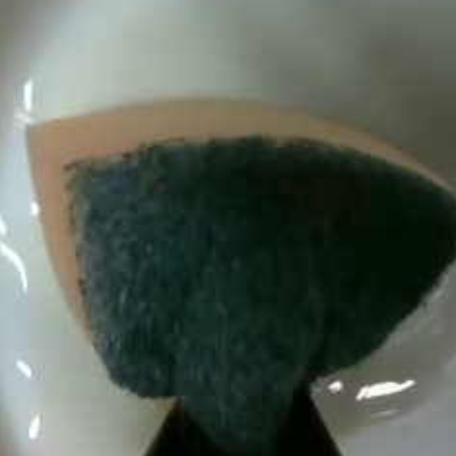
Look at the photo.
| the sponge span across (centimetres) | 6.4 |
